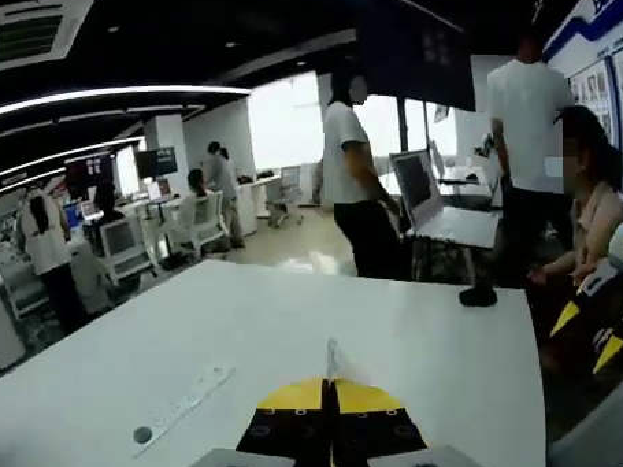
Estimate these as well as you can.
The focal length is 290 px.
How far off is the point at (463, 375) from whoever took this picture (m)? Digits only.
0.408
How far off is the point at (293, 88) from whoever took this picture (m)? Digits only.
5.025
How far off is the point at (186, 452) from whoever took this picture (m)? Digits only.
0.325
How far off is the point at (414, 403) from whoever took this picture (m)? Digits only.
0.382
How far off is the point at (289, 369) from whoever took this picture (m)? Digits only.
0.512
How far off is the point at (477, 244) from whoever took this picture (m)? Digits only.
0.704
